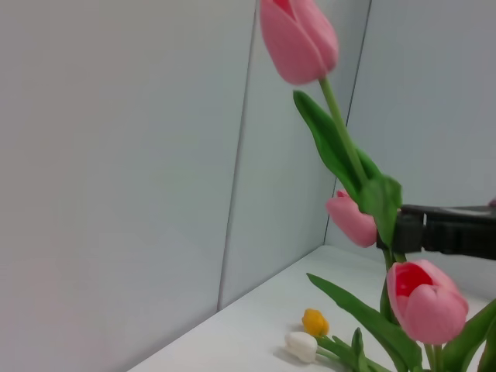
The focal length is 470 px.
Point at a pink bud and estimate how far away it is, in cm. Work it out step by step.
Position in the image: (429, 306)
Edges: (400, 264), (451, 338)
Size in pixels = sqrt((451 - 400)^2 + (338 - 264)^2) = 90 px
True size: about 4.1 cm
Distance = focal length * true size / size in pixels = 470 * 4.1 / 90 = 21.4 cm
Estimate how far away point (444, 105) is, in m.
0.936
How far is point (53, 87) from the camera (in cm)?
41.9
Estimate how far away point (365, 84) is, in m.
1.017
